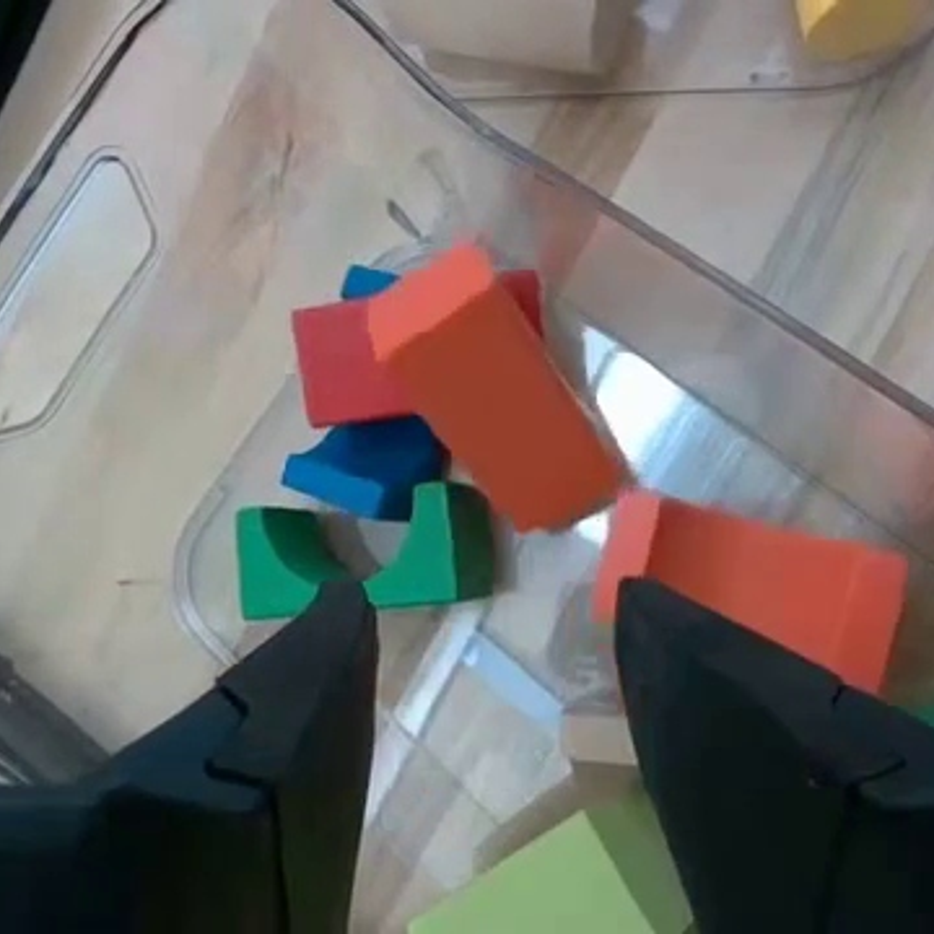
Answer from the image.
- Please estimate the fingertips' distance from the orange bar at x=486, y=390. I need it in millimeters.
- 95 millimeters
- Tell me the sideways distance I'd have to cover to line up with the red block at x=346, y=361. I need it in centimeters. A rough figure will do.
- 3 centimeters left
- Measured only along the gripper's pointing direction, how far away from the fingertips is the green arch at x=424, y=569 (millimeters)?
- 92 millimeters
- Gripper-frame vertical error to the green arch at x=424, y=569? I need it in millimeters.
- 38 millimeters down
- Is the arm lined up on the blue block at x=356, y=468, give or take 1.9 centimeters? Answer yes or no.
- no
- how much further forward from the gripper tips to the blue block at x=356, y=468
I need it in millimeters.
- 105 millimeters
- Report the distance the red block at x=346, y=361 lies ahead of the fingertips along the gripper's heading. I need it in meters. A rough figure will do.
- 0.11 meters
